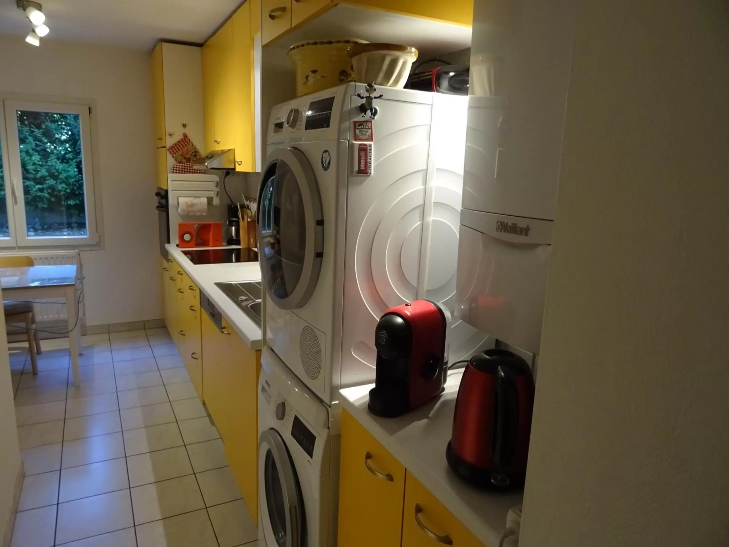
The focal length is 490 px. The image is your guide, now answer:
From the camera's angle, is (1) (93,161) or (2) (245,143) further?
(1) (93,161)

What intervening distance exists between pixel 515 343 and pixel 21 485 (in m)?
2.38

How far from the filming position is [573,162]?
52 centimetres

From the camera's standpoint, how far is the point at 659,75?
16.8 inches

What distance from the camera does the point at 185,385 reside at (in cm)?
330

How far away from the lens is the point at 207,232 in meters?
3.66

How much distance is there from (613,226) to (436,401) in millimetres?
893

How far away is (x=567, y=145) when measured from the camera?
53cm

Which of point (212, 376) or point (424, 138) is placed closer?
point (424, 138)

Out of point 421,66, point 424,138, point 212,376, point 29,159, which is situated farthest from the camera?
point 29,159

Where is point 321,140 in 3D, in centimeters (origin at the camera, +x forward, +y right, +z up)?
(124, -11, 34)

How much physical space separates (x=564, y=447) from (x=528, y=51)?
0.65 metres

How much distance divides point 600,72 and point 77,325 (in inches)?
150

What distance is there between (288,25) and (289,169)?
427 mm

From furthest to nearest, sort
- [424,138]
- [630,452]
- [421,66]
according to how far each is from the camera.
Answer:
[421,66] → [424,138] → [630,452]

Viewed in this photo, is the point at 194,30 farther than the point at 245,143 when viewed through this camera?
Yes

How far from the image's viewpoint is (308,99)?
1330 mm

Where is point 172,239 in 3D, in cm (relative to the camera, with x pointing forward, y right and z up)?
(371, -145, 26)

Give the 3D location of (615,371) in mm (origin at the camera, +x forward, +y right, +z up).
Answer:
(483, 247, -97)

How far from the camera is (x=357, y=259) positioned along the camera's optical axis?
127 cm

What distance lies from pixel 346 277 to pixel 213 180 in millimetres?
2719

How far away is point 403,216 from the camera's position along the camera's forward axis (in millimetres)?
1310

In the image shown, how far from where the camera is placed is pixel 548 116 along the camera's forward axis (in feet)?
2.67
